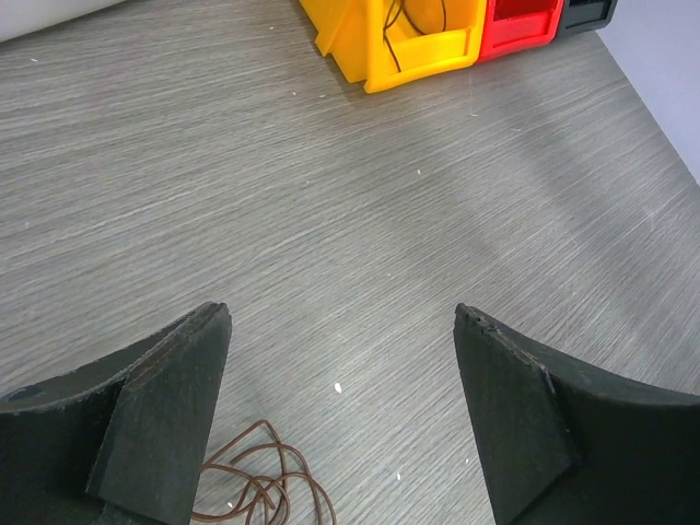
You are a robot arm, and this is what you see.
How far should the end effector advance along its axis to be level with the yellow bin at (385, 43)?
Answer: 21.4 centimetres
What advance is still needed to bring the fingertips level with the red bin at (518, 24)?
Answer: 31.2 centimetres
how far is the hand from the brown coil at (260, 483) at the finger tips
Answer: 12.1 centimetres
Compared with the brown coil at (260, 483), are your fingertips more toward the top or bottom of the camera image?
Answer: Top
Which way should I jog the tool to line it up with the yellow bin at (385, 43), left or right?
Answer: Right
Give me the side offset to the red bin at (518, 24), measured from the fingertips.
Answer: Right: 15.2 centimetres
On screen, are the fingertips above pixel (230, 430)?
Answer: Yes
